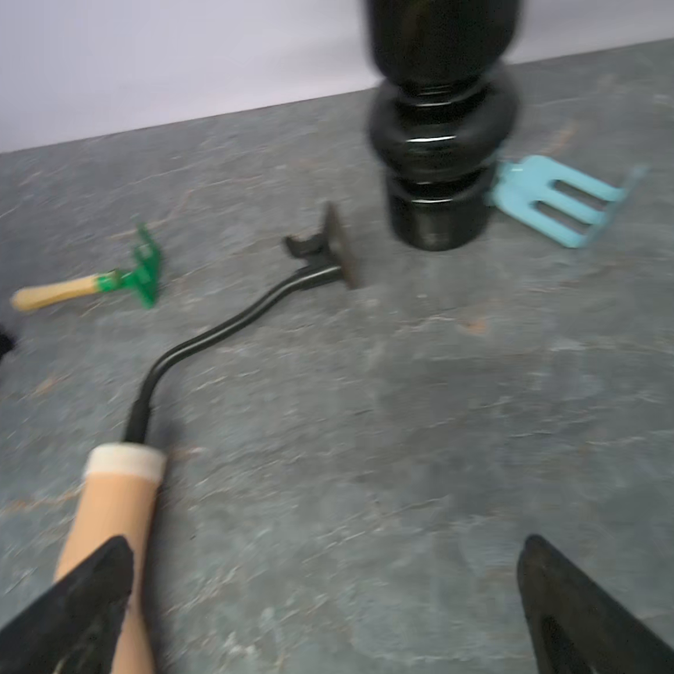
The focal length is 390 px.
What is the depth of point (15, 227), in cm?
50.6
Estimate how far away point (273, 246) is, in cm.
37.7
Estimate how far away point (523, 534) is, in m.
0.223
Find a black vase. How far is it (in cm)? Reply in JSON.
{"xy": [448, 103], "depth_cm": 23.5}
